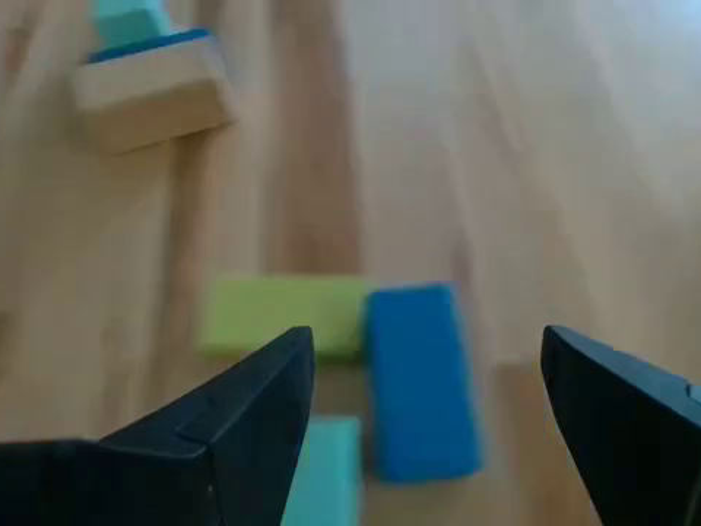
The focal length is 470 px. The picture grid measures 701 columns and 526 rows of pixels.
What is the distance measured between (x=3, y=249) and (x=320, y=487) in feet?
0.585

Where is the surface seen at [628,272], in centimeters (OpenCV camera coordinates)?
(11.6, 0.4, 18.9)

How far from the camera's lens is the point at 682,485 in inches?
2.34

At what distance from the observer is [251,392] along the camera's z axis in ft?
0.246

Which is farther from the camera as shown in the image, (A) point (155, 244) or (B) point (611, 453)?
(A) point (155, 244)

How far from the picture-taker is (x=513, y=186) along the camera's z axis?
0.698 feet

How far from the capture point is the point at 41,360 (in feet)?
0.636

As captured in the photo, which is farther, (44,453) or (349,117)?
(349,117)

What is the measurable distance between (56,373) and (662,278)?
24.4cm

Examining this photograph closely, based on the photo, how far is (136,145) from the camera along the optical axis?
0.234m

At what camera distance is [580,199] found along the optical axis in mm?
207

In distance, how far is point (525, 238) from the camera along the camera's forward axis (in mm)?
200

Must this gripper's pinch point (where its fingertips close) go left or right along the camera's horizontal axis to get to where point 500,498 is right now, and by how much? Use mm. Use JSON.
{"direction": "right", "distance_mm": 31}

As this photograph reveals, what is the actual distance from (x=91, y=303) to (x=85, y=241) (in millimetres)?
31

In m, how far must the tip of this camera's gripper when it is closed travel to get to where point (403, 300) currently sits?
0.053

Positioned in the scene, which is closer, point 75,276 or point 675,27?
point 75,276

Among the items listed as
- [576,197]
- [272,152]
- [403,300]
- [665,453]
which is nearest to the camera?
[665,453]

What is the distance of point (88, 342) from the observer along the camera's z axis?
0.642 feet

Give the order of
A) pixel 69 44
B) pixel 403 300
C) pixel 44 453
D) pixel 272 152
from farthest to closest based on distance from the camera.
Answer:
pixel 69 44
pixel 272 152
pixel 403 300
pixel 44 453

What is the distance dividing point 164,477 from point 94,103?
0.208 metres

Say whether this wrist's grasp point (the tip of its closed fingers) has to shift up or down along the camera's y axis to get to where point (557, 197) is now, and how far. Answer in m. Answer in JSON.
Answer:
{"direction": "up", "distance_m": 0.048}

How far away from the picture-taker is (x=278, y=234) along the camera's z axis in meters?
0.211

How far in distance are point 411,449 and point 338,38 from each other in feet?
0.727

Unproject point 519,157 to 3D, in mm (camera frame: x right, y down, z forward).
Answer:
(80, -50, 220)

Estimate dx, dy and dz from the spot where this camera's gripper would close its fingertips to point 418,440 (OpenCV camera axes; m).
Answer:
(0.001, 0.034, 0.032)

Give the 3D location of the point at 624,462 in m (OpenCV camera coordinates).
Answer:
(0.044, 0.032, 0.072)

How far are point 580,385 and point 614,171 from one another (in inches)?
6.45
